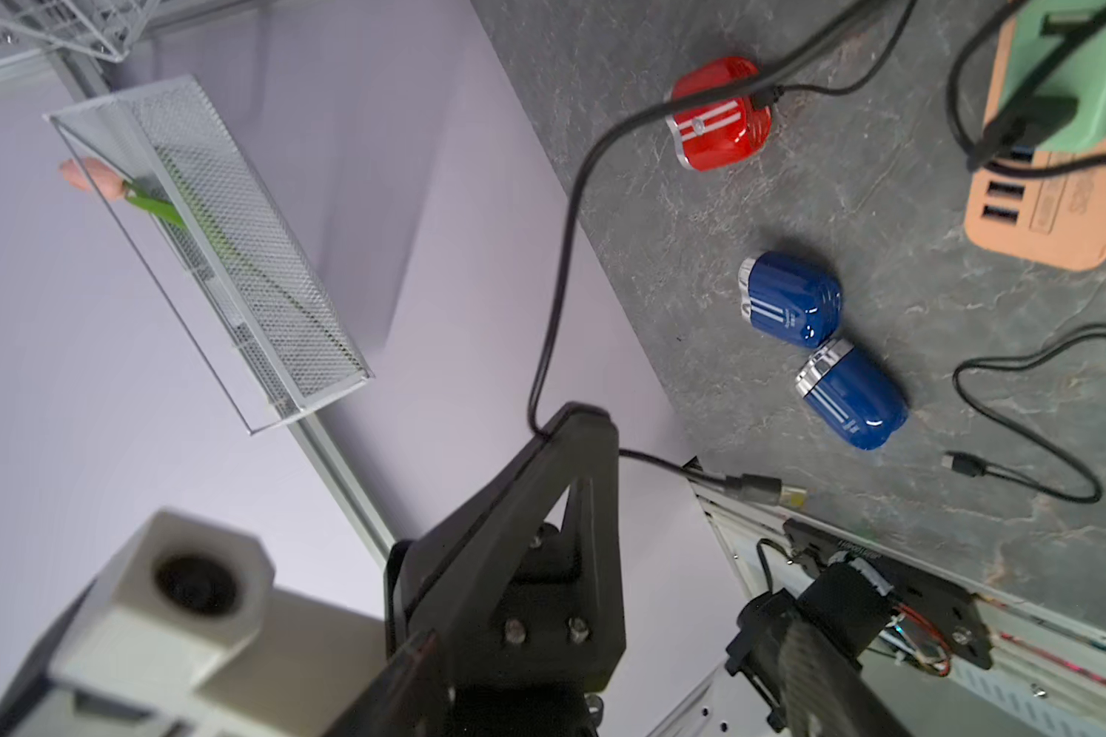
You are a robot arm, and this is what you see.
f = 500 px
the blue shaver @ (x=793, y=297) tip-to-tip length: 7.2 centimetres
the blue shaver @ (x=793, y=297) camera range: 32.4 centimetres
